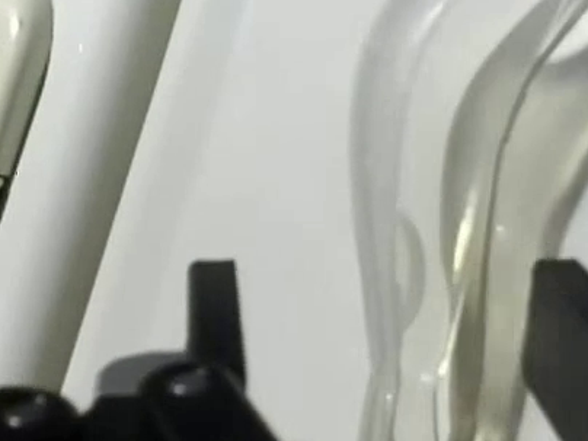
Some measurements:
Is the gap between the camera and the point at [392, 255] smaller than 40 cm?

yes

Pick the nearer of the point at [3, 414] and the point at [558, 169].

the point at [3, 414]

the depth at the point at [485, 111], in cm?

21.3 cm

Where along the depth axis is the point at [358, 152], counting from the camera, in cm?

22.9 cm

What is the distance between the camera and the point at [504, 430], in cm?

20.1 cm

I want to know how far the point at [511, 192] is from the camera. I need it in cm.

20.7 cm

